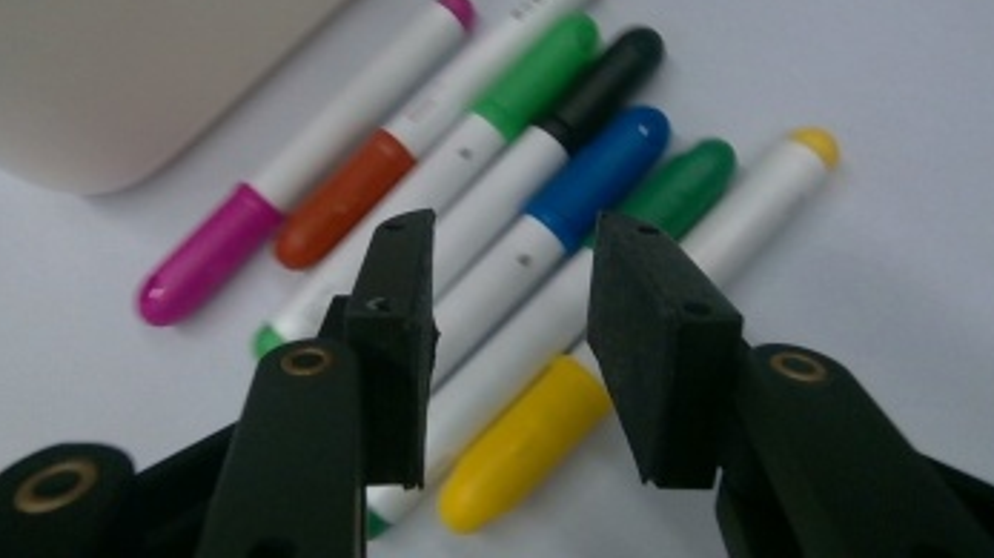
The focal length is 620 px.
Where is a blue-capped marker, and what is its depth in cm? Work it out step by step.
Position in the image: (585, 190)
Opposite edges: (516, 218), (556, 258)
Span in the image = sqrt((556 - 516)**2 + (258 - 218)**2) = 57 px
True span ~ 1.5 cm
Distance = focal length * true span / span in the image = 620 * 1.5 / 57 = 16.3 cm
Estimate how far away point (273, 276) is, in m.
0.185
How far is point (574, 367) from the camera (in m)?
0.149
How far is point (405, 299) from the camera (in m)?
0.076
